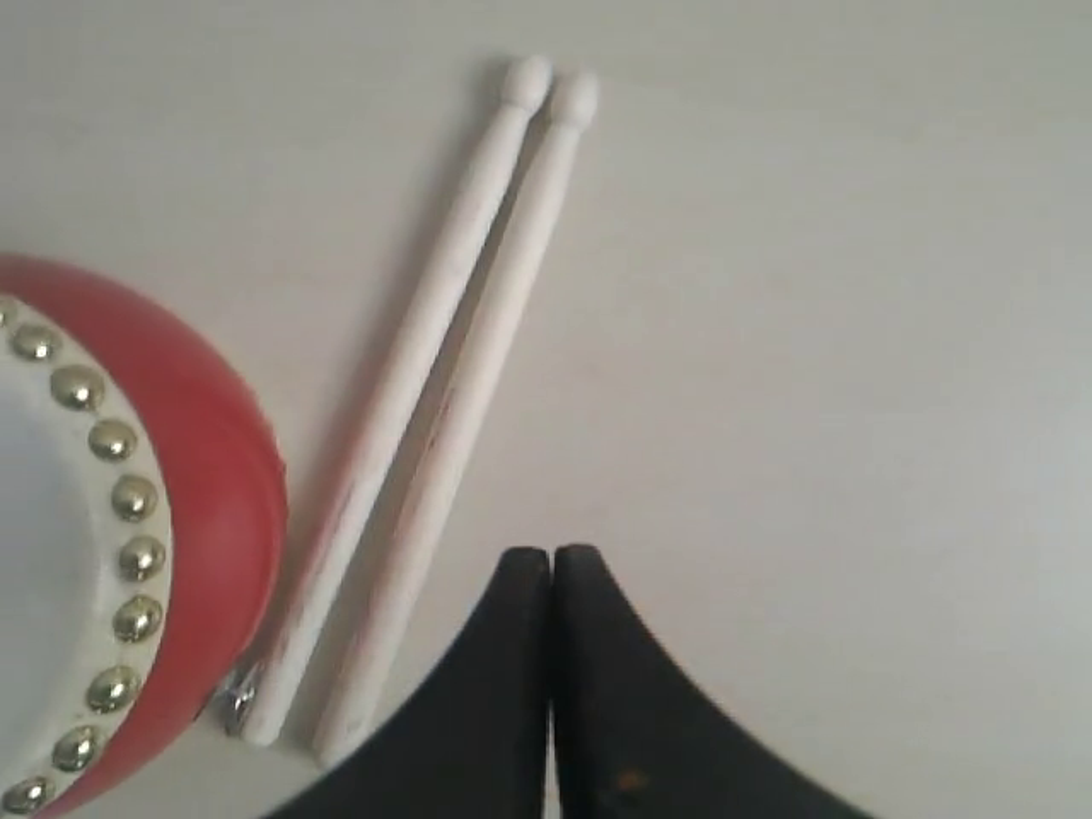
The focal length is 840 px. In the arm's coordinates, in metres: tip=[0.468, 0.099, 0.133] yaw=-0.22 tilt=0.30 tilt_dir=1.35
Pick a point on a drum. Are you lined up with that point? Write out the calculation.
Drum: at (142, 473)
Going straight down, the gripper lands at: (539, 450)
Gap right in the picture ≈ -0.092 m
Gap up in the picture ≈ 0.005 m (as if seen from straight overhead; perspective puts the point's pixel below the landing spot)
Picture right, in the arm's axes = (cos(yaw), sin(yaw)) = (cos(-0.22), sin(-0.22)) = (0.976, -0.218)
Picture up, in the arm's axes = (-sin(yaw), cos(yaw)) = (0.218, 0.976)
Move = gap right * picture right + gap up * picture up = -0.092 * (0.976, -0.218) + 0.005 * (0.218, 0.976) = (-0.089, 0.025) m
New position = tip + move = (0.468, 0.099) + (-0.089, 0.025) = (0.379, 0.124) m
Length of the move = sqrt((-0.089)^2 + 0.025^2) = 0.092 m
Lined up (within 0.02 m)? 0.092 >= 0.02, so no
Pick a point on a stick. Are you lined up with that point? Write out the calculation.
Stick: at (350, 712)
Going straight down, the gripper lands at: (539, 450)
Gap right in the picture ≈ -0.059 m
Gap up in the picture ≈ -0.086 m
Picture right, in the arm's axes = (cos(yaw), sin(yaw)) = (cos(-0.22), sin(-0.22)) = (0.976, -0.218)
Picture up, in the arm's axes = (-sin(yaw), cos(yaw)) = (0.218, 0.976)
Move = gap right * picture right + gap up * picture up = -0.059 * (0.976, -0.218) + (-0.086) * (0.218, 0.976) = (-0.076, -0.071) m
New position = tip + move = (0.468, 0.099) + (-0.076, -0.071) = (0.392, 0.028) m
Length of the move = sqrt((-0.076)^2 + (-0.071)^2) = 0.104 m
Lined up (within 0.02 m)? 0.104 >= 0.02, so no
